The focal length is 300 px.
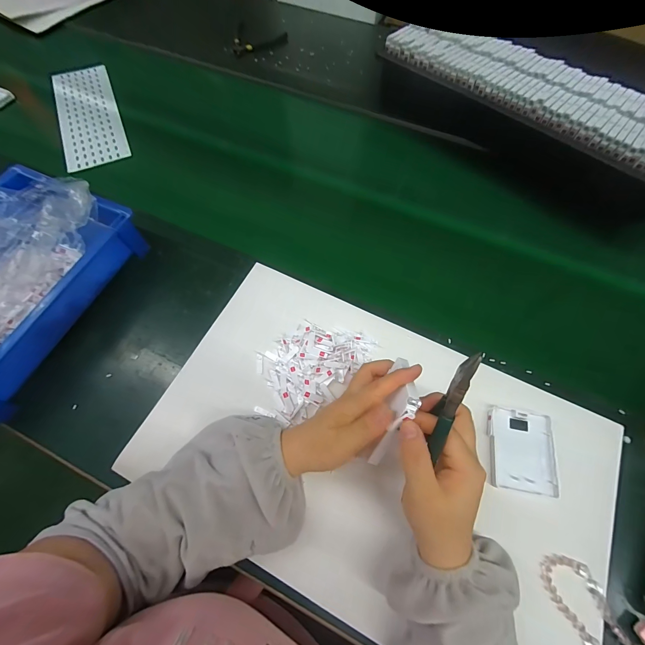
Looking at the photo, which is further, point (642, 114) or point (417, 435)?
point (642, 114)

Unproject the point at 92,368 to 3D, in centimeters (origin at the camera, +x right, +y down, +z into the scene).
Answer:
(-29.4, 5.8, 38.5)

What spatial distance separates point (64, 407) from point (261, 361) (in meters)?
0.240

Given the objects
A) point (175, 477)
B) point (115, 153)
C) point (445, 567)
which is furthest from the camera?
point (115, 153)

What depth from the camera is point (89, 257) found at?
1.207 ft

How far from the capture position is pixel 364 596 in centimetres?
30.0

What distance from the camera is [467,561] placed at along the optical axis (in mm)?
234

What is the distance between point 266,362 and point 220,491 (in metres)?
0.156

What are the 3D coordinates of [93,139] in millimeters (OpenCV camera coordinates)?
(-429, -342, 564)

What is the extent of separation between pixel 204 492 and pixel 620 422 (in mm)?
467

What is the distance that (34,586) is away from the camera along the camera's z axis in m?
0.181

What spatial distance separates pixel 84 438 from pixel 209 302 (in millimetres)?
213

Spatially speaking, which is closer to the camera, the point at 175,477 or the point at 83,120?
the point at 175,477

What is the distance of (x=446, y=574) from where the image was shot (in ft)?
0.754

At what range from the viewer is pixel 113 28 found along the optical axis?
0.813 m

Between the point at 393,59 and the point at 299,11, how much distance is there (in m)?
0.416

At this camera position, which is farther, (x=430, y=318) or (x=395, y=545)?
(x=430, y=318)

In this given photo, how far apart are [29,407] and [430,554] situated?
47.0cm

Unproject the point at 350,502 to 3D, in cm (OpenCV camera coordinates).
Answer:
(3.1, 19.8, 33.2)

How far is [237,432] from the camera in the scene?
0.284m

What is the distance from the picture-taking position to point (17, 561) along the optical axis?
7.55 inches

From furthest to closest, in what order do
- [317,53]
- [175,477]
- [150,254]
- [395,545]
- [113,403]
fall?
[317,53]
[150,254]
[113,403]
[395,545]
[175,477]

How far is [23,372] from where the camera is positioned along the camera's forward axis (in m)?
0.358
